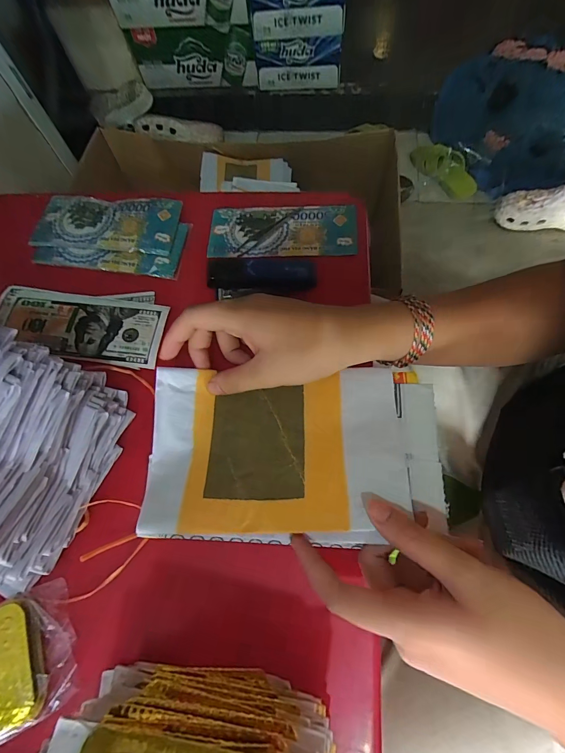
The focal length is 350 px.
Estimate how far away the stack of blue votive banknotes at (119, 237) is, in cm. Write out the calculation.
Opposite edges: (35, 226), (185, 243)
True size ~ 15.2 cm
Apparent size = sqrt((185 - 35)**2 + (243 - 226)**2) = 151 px
Distance = focal length * true size / apparent size = 350 * 15.2 / 151 = 35.2 cm
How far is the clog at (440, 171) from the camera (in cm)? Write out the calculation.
Opposite edges: (418, 146), (475, 193)
True size ~ 21.3 cm
Apparent size = sqrt((475 - 418)**2 + (193 - 146)**2) = 74 px
Distance = focal length * true size / apparent size = 350 * 21.3 / 74 = 100.7 cm
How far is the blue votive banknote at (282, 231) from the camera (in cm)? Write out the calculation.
Opposite edges: (209, 235), (357, 231)
True size ~ 14.8 cm
Apparent size = sqrt((357 - 209)**2 + (235 - 231)**2) = 148 px
Distance = focal length * true size / apparent size = 350 * 14.8 / 148 = 35.0 cm
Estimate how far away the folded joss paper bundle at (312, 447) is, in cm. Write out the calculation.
Opposite edges: (148, 460), (440, 460)
True size ~ 21.6 cm
Apparent size = 440 - 148 = 292 px
Distance = focal length * true size / apparent size = 350 * 21.6 / 292 = 25.9 cm
